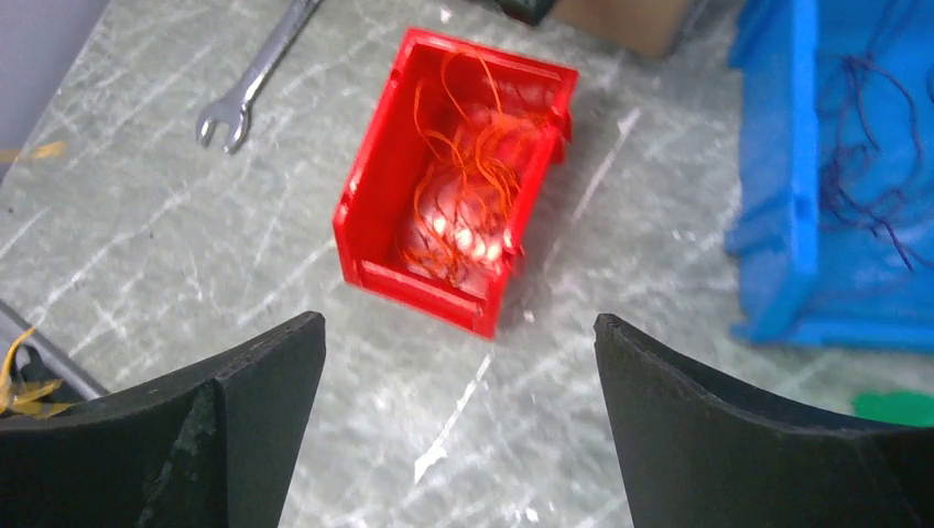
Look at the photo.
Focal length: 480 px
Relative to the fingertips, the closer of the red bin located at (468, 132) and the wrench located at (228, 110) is the red bin.
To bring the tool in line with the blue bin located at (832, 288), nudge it right.
